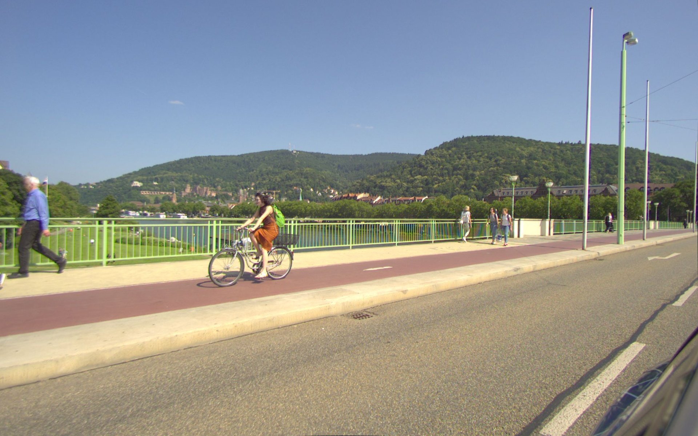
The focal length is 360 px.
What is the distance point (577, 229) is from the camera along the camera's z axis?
2781 cm

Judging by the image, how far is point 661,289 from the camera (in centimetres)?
771

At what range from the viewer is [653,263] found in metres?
12.1

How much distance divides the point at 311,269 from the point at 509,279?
187 inches

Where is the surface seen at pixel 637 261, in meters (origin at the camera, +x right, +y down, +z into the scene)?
(10.25, 1.62, 12.62)

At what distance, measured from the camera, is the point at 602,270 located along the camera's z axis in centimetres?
1033

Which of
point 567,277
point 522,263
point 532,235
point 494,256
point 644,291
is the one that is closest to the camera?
point 644,291

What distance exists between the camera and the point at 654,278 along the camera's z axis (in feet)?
29.9

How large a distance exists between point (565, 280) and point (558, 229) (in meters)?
19.4

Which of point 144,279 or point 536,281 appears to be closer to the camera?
point 144,279

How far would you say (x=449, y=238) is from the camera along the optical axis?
16.7m

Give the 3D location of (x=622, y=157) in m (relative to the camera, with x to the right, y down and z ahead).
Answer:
(14.77, -2.86, 19.16)

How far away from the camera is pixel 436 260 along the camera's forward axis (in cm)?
1020

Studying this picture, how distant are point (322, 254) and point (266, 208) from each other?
4.27 m

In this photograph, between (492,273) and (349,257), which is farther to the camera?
(349,257)

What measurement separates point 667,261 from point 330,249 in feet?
39.3

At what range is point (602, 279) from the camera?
890 centimetres

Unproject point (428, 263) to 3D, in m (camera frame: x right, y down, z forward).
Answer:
(2.28, 1.29, 9.81)

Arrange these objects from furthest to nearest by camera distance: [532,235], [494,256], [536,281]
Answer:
[532,235] > [494,256] > [536,281]

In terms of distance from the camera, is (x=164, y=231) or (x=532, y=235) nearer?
(x=164, y=231)

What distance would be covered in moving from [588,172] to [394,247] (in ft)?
29.4

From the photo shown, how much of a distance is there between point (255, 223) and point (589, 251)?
1326 cm

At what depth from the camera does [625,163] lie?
19.1 m
